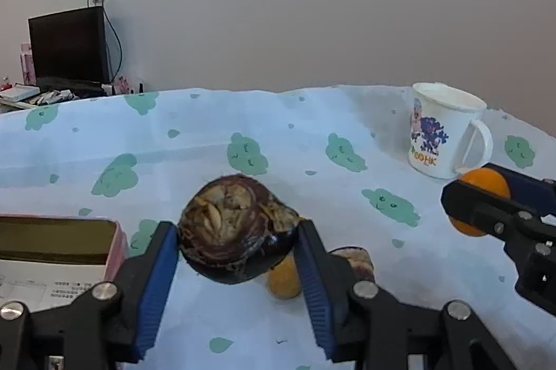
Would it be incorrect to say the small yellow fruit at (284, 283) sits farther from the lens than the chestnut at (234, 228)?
no

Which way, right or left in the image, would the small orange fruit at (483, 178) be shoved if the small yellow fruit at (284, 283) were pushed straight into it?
right

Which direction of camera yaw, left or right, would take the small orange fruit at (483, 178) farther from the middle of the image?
left

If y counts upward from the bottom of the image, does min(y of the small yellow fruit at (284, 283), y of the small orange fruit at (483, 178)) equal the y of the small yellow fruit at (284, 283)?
yes

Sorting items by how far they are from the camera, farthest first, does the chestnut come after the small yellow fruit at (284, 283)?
yes

